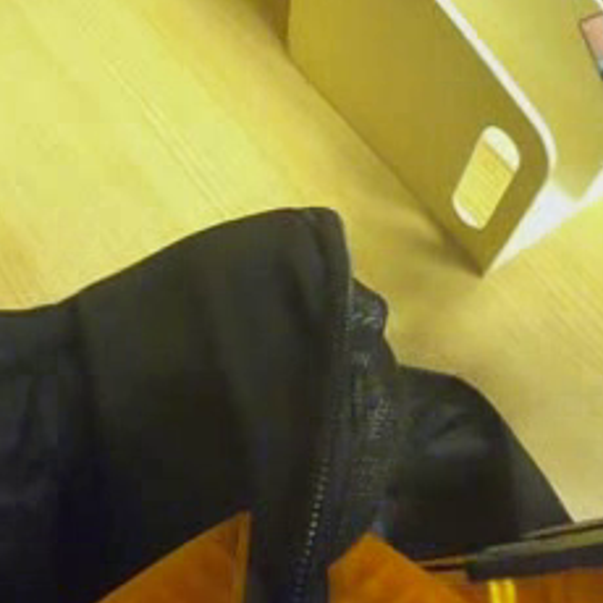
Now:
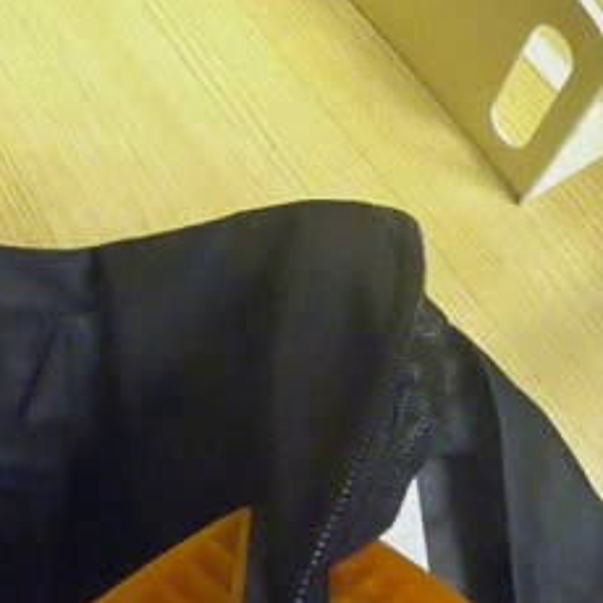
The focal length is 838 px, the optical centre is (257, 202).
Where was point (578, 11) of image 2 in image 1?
[517, 115]
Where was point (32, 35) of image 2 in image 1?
[37, 140]
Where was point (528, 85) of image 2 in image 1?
[487, 168]
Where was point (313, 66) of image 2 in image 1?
[292, 159]
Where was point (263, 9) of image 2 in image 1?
[244, 106]
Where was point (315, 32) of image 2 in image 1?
[292, 126]
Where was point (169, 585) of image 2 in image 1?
on the gripper
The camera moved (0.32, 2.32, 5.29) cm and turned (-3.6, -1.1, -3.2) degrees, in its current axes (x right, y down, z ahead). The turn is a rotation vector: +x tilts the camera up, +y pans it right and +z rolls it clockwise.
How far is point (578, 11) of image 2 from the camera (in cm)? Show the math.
In image 1: (517, 115)
Lens distortion: too large to triangulate
Depth ≈ 30.1 cm
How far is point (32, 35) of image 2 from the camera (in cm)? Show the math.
In image 1: (37, 140)
Lens distortion: too large to triangulate
Depth ≈ 44.4 cm
